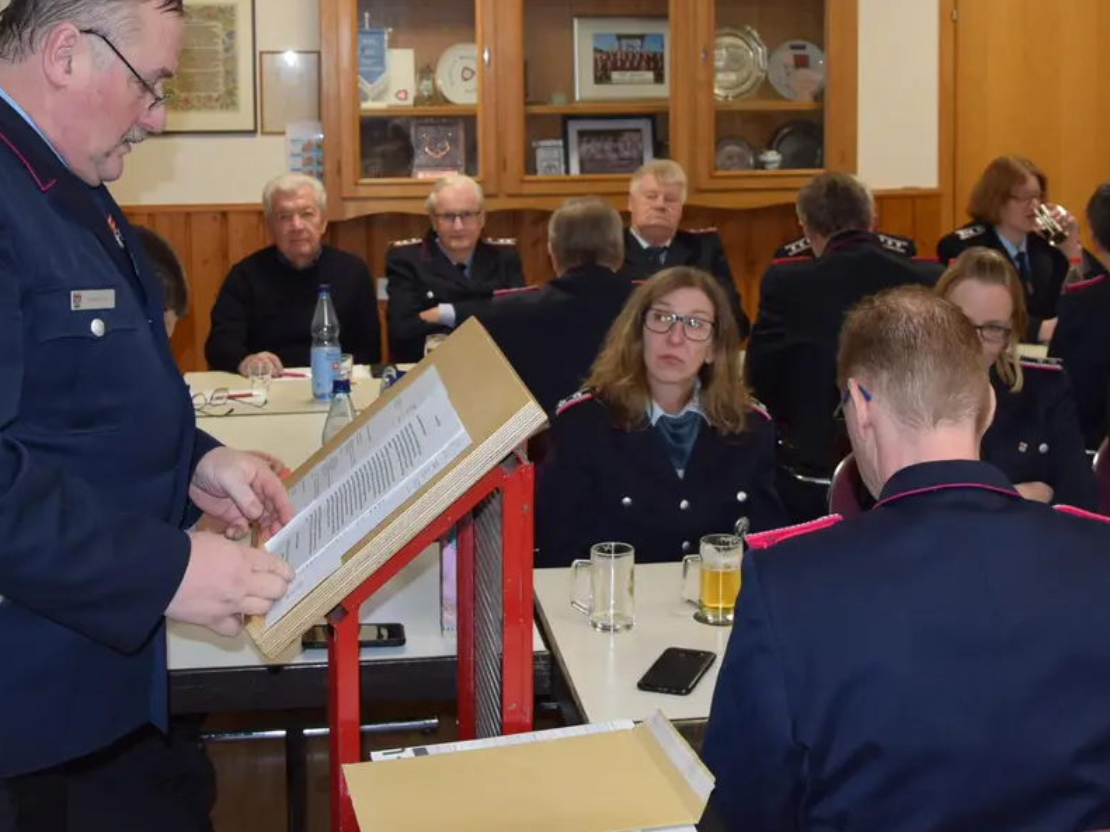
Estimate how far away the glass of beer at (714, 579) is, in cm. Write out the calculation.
Endpoints: (717, 533), (705, 623)
Actual size ~ 15.1 cm
Size in the image = sqrt((717 - 705)**2 + (623 - 533)**2) = 91 px
Focal length ~ 1490 px
Depth = focal length * actual size / size in the image = 1490 * 15.1 / 91 = 247.2 cm
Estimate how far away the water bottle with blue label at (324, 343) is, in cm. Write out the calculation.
Endpoints: (326, 285), (326, 401)
Actual size ~ 32.2 cm
Size in the image = 401 - 285 = 116 px
Depth = focal length * actual size / size in the image = 1490 * 32.2 / 116 = 413.6 cm
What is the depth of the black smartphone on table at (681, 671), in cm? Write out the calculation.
Endpoints: (636, 686), (716, 656)
Actual size ~ 12.7 cm
Size in the image = sqrt((716 - 636)**2 + (686 - 656)**2) = 85 px
Depth = focal length * actual size / size in the image = 1490 * 12.7 / 85 = 222.6 cm
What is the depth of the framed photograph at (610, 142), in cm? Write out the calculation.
Endpoints: (566, 148), (655, 148)
Actual size ~ 36.8 cm
Size in the image = 655 - 566 = 89 px
Depth = focal length * actual size / size in the image = 1490 * 36.8 / 89 = 616.1 cm
